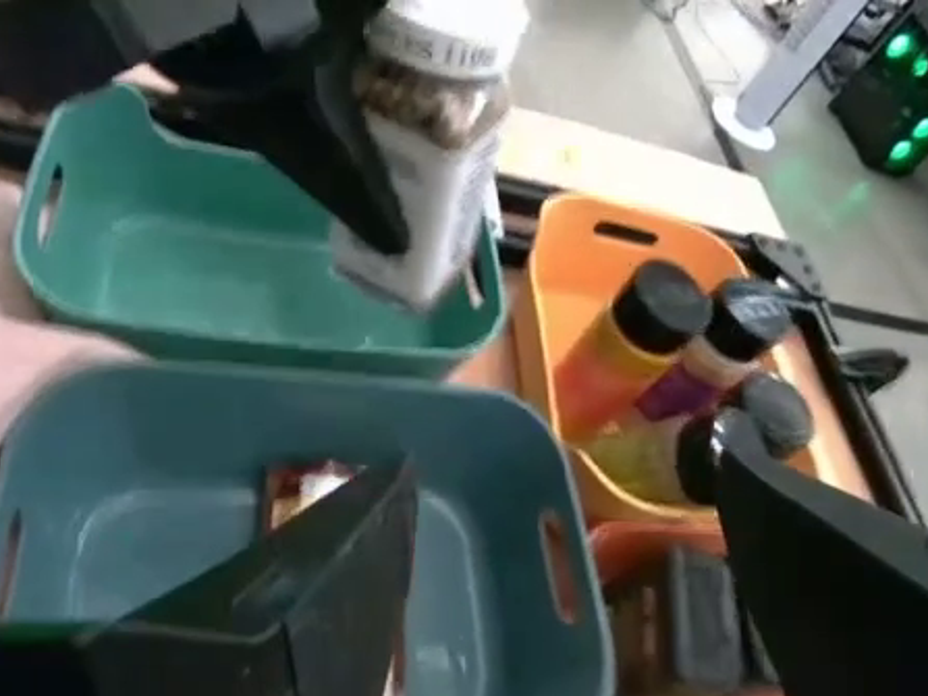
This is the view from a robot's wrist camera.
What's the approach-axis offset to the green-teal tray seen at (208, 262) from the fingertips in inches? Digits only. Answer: 11.0
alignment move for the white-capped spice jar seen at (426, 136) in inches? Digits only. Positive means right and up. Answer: [-1.2, 2.0]
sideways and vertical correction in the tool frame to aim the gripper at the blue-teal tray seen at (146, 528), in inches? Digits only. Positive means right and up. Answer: [-6.3, -4.2]
